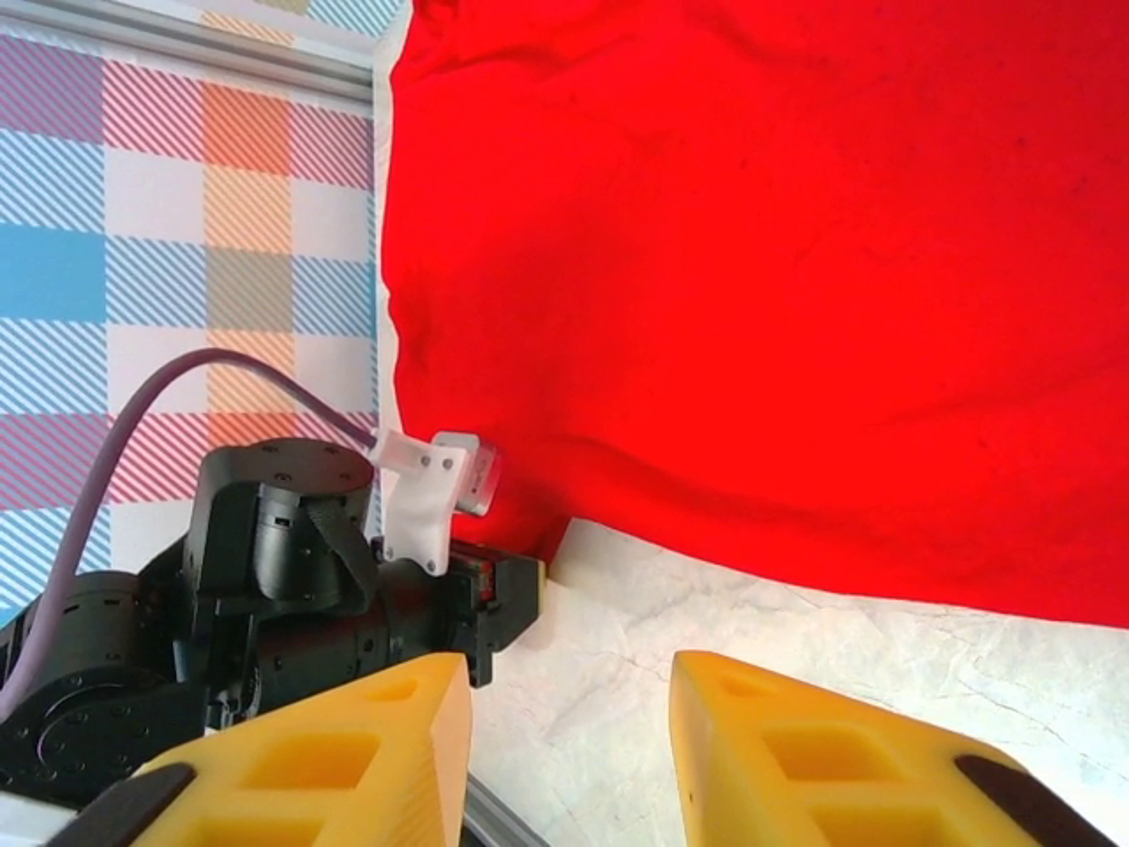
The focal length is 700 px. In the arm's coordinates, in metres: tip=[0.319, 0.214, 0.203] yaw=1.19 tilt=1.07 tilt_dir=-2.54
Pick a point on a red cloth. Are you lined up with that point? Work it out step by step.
Red cloth: pixel (766, 274)
Spot straight below the gripper: (1112, 563)
Offset right in the picture ~ -0.116 m
Offset up in the picture ~ 0.109 m
Picture right, in the arm's axes = (cos(yaw), sin(yaw)) = (cos(1.19), sin(1.19)) = (0.372, 0.928)
Picture up, in the arm's axes = (-sin(yaw), cos(yaw)) = (-0.928, 0.372)
Move = offset right * picture right + offset up * picture up = -0.116 * (0.372, 0.928) + 0.109 * (-0.928, 0.372) = (-0.144, -0.067) m
New position = tip + move = (0.319, 0.214) + (-0.144, -0.067) = (0.175, 0.147) m
Length of the move = sqrt((-0.144)**2 + (-0.067)**2) = 0.159 m
Lined up (within 0.02 m)? 0.159 >= 0.02, so no
